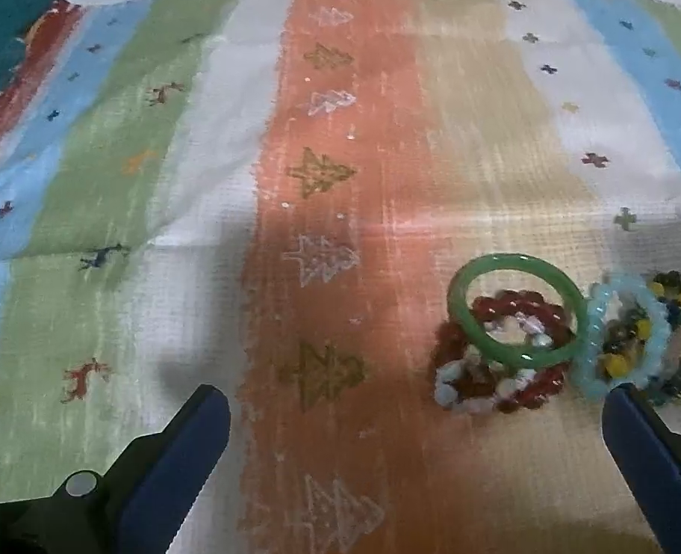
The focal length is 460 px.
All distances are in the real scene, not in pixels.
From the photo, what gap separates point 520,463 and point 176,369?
0.577 ft

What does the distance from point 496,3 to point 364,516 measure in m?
0.47

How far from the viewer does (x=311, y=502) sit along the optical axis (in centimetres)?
18.6

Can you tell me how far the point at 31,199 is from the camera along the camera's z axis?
302 mm

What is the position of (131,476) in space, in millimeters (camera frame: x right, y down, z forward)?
(-40, 37, 74)

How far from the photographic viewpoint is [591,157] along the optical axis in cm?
28.1

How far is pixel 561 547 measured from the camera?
16.8 cm

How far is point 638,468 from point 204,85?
37.8 cm

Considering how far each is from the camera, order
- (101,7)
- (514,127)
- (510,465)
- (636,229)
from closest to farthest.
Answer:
1. (510,465)
2. (636,229)
3. (514,127)
4. (101,7)

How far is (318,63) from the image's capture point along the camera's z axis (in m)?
0.35

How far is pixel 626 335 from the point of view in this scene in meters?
0.21

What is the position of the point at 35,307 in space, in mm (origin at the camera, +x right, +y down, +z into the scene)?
(-201, 21, 251)

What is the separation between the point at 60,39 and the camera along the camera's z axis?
0.43 meters

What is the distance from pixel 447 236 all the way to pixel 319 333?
0.304 ft

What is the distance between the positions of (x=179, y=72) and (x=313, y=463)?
0.34 m

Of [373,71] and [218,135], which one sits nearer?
[218,135]

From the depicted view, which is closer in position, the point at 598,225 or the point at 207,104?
the point at 598,225

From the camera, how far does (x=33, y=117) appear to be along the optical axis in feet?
1.18

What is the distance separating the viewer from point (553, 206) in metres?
0.26

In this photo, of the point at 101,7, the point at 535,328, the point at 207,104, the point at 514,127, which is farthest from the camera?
the point at 101,7

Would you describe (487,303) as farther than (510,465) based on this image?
Yes

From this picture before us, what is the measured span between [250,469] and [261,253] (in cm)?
11.8

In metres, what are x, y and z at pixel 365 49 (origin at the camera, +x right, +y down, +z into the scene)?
(0.016, -0.191, 0.355)
